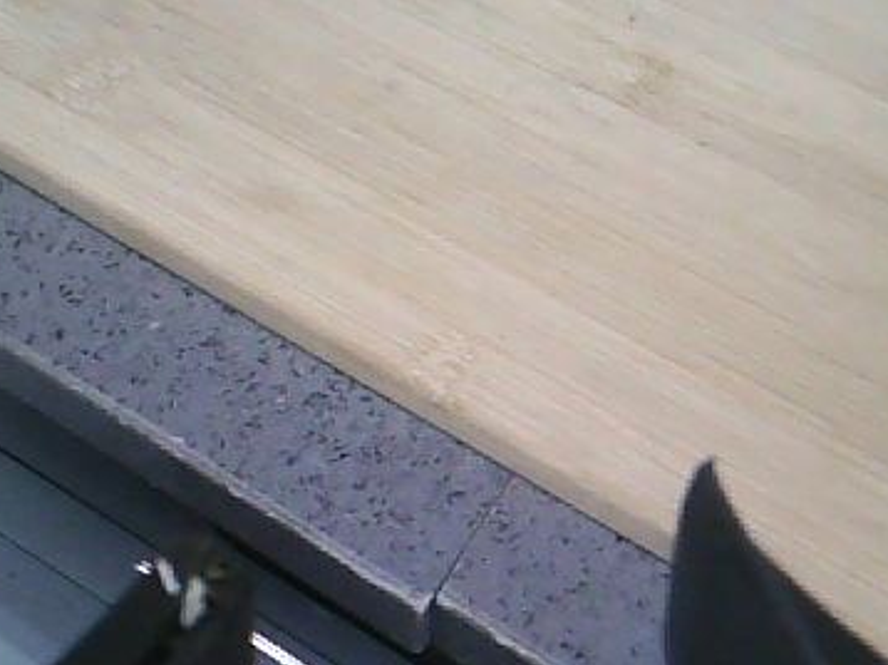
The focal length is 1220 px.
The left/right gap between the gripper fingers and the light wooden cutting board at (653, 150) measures 2 in right.
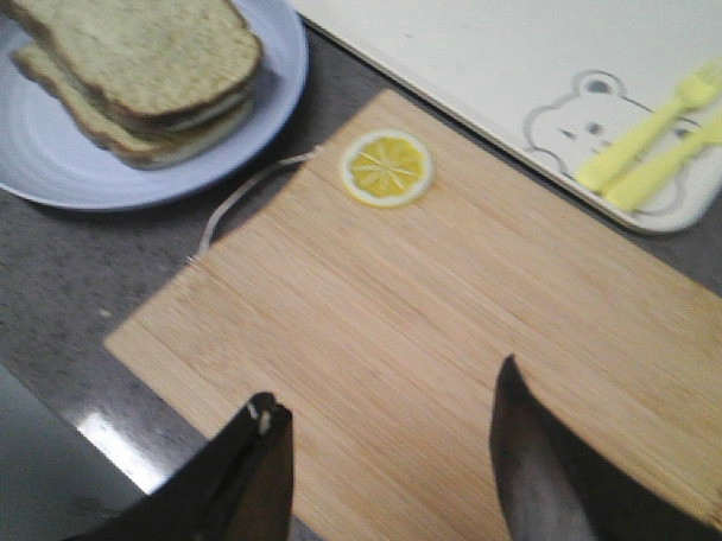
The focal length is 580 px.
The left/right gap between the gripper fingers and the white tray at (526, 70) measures 4 in right.
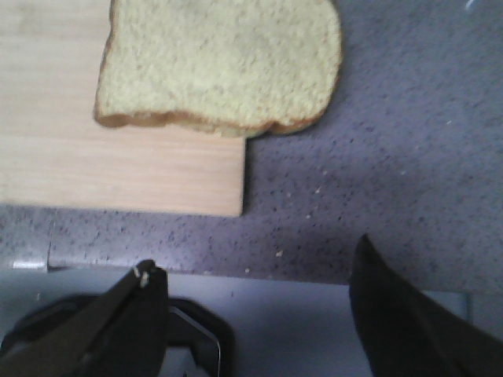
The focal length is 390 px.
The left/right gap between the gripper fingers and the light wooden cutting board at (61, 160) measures 5 in left.
